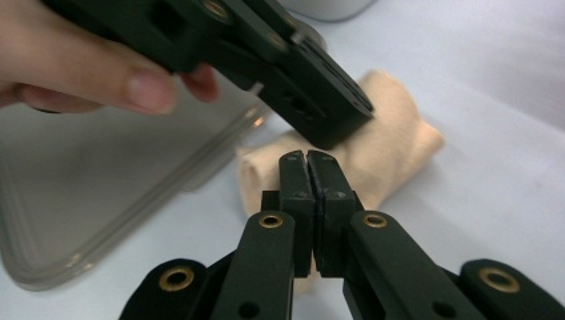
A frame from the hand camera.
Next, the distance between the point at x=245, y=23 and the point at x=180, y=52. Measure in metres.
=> 0.021 metres
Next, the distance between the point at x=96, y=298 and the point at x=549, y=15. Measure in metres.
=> 0.302 metres
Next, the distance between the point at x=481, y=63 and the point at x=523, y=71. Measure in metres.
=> 0.020 metres
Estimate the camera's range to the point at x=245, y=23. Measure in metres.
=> 0.086 metres
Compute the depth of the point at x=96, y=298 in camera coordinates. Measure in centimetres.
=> 14.3 centimetres
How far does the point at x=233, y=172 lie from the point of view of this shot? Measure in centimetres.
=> 16.5 centimetres
